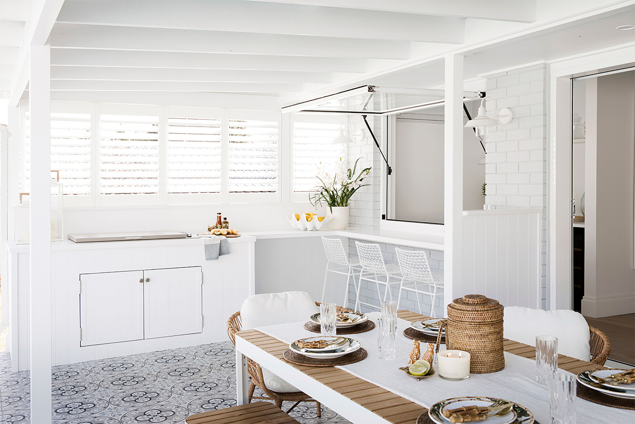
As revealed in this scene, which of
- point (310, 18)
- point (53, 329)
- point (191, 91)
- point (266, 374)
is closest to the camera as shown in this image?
point (266, 374)

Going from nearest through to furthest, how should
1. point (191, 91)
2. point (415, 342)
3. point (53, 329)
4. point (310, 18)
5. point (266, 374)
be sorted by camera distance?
point (415, 342), point (266, 374), point (310, 18), point (53, 329), point (191, 91)

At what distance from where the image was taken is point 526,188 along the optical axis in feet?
15.4

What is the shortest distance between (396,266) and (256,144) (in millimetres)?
2127

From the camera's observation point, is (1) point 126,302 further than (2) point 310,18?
Yes

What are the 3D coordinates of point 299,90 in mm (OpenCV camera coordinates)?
(-181, -1197, 5750)

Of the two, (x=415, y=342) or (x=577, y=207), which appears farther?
(x=577, y=207)

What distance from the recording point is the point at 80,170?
563 centimetres

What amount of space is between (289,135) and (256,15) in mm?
3112

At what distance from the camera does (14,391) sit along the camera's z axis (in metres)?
3.99

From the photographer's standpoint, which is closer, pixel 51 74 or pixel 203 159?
pixel 51 74

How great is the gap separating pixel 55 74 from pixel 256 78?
1.62 meters

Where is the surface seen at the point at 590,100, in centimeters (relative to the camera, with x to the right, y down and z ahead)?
(265, -108, 565)

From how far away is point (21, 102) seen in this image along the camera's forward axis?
5543 millimetres

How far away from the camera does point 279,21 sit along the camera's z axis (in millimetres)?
3447

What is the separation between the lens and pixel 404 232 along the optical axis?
5.88 m

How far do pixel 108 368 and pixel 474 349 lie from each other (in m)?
3.42

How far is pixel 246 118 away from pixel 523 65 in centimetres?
294

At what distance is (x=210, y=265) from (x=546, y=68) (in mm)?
3244

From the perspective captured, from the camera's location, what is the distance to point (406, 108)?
498cm

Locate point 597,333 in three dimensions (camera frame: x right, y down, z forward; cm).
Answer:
(124, 54, 257)

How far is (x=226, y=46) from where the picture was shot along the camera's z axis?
3.88m

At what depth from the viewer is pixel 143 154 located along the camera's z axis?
19.1 ft
